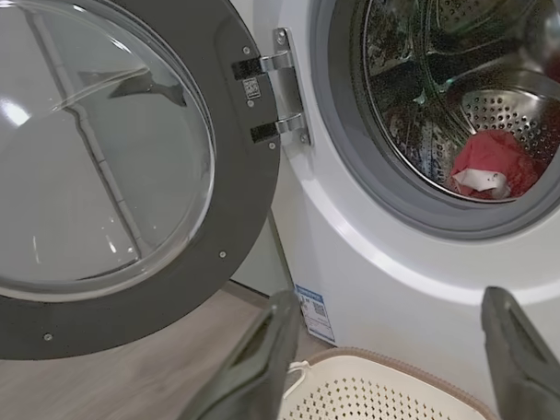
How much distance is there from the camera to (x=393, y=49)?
0.721 metres

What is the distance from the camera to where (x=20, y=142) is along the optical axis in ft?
1.542

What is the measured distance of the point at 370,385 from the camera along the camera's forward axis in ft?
2.002

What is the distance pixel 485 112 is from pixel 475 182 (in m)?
0.238

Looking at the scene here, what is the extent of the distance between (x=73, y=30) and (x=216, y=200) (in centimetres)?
21.8

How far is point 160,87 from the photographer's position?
0.506 m

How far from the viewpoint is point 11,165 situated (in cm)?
47.2

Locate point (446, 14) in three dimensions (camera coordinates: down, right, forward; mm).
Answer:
(-320, 267, 702)

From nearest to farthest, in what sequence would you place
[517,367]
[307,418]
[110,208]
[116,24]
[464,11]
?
[517,367], [116,24], [110,208], [307,418], [464,11]

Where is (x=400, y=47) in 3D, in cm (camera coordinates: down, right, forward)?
(-26.6, 19.6, 72.4)

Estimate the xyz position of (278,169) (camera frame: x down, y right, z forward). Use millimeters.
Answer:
(-52, 1, 603)

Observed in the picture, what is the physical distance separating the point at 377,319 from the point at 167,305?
0.948 ft

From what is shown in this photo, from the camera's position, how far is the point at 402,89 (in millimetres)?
733

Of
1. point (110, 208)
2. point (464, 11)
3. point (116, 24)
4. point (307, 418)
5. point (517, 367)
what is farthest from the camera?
point (464, 11)

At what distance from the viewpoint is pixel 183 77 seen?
510mm

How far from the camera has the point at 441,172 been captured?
715mm

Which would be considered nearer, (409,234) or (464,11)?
(409,234)

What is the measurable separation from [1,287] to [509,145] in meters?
0.593

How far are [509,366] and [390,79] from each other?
0.699 meters

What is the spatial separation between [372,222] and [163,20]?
0.327 meters

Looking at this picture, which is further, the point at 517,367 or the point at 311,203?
the point at 311,203

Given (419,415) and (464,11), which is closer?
(419,415)

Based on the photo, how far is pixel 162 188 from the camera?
1.798 ft
